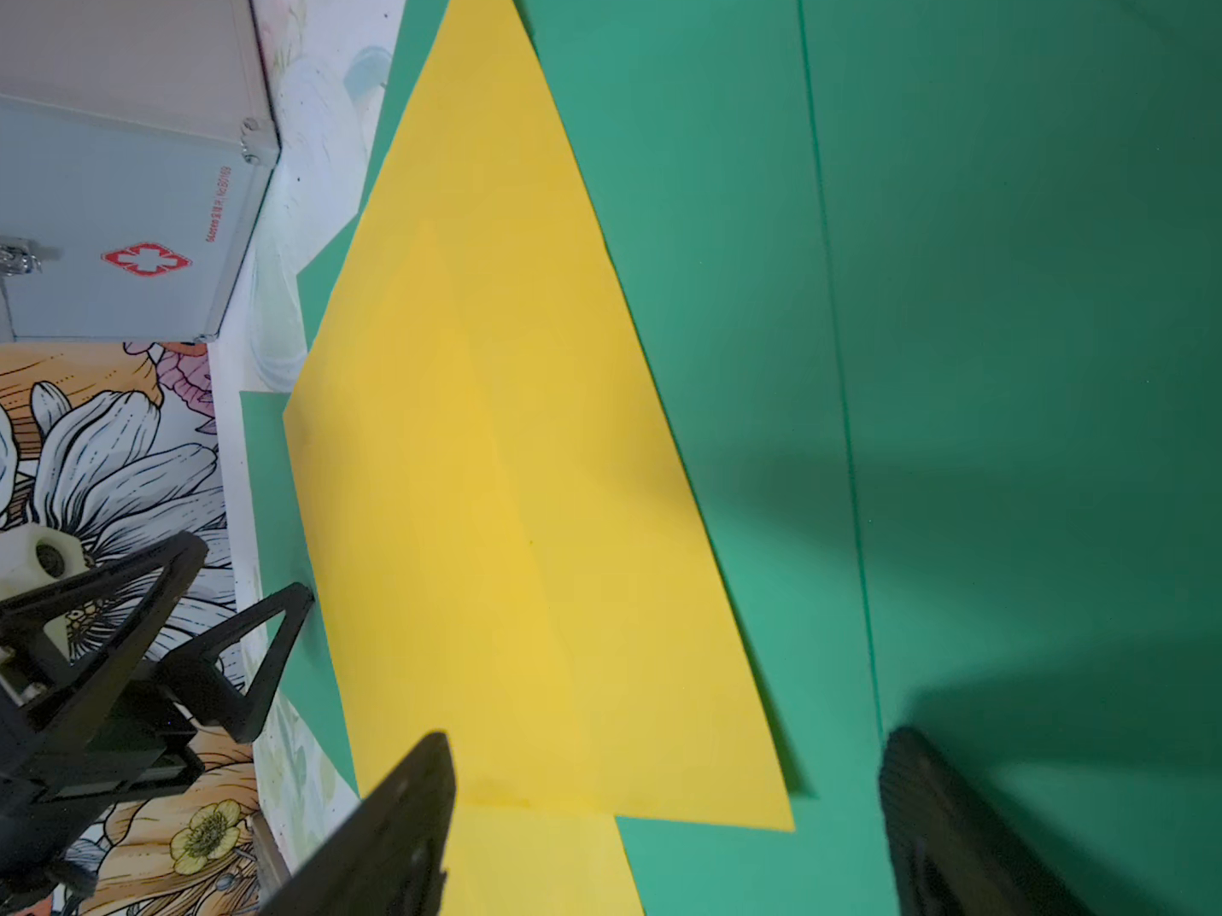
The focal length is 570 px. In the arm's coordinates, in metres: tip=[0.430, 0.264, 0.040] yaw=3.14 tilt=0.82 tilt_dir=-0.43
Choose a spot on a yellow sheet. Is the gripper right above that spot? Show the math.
Yellow sheet: pixel (532, 622)
Going straight down, the gripper lands at: (782, 673)
Offset right in the picture ≈ -0.087 m
Offset up in the picture ≈ -0.018 m (as if seen from straight overhead; perspective puts the point's pixel above the landing spot)
Picture right, in the arm's axes = (cos(yaw), sin(yaw)) = (cos(3.14), sin(3.14)) = (-1.000, 0.002)
Picture up, in the arm's axes = (-sin(yaw), cos(yaw)) = (-0.002, -1.000)
Move = offset right × picture right + offset up × picture up = -0.087 × (-1.000, 0.002) + (-0.018) × (-0.002, -1.000) = (0.087, 0.018) m
New position = tip + move = (0.430, 0.264) + (0.087, 0.018) = (0.517, 0.282) m
Distance to move = √(0.087² + 0.018²) = 0.089 m
Lined up (within 0.02 m)? 0.089 ≥ 0.02, so no
